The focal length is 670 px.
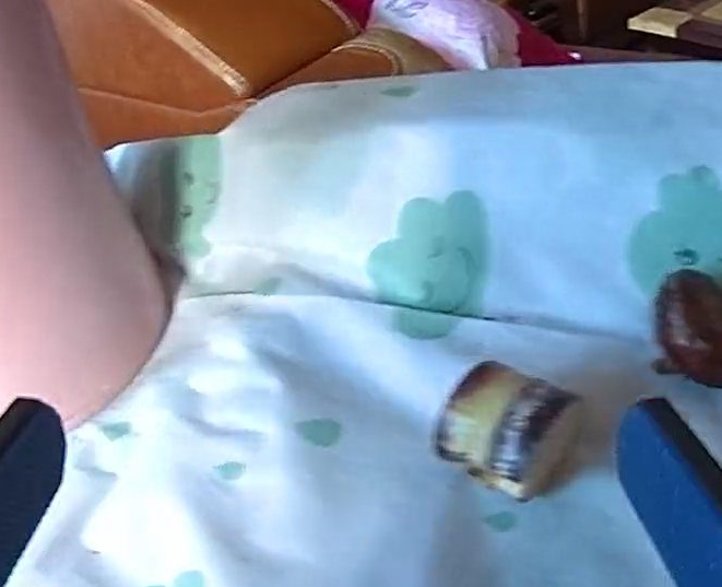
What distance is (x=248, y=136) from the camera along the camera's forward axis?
278mm

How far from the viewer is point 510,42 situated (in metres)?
1.227

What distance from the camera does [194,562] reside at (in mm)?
176

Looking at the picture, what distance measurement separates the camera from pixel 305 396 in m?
0.219

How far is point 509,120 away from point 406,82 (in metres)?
0.061

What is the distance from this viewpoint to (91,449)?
8.65 inches

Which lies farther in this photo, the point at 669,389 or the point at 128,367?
the point at 128,367

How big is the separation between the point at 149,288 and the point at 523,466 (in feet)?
0.575

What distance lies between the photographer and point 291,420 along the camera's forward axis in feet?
0.697

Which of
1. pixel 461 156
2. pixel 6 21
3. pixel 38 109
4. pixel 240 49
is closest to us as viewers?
pixel 6 21

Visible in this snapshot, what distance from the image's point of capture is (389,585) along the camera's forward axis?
163 mm

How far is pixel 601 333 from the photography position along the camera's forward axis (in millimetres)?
227

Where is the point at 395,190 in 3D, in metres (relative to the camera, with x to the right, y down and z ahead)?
(0.013, -0.039, 0.254)

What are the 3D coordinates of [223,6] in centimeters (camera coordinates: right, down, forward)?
(-22.5, -46.6, 100.4)

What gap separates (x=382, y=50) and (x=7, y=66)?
0.887 metres

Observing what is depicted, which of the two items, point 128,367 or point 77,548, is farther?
point 128,367

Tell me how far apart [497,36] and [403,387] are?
1.132 meters

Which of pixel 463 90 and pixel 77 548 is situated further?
pixel 463 90

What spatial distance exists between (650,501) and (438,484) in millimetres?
96

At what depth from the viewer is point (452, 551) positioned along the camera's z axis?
0.169 m

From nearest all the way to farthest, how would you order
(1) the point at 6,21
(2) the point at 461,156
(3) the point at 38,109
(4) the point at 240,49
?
(1) the point at 6,21, (3) the point at 38,109, (2) the point at 461,156, (4) the point at 240,49

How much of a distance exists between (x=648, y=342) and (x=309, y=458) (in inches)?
4.77

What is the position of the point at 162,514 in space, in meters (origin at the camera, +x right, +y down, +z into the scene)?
(-0.060, 0.069, 0.190)
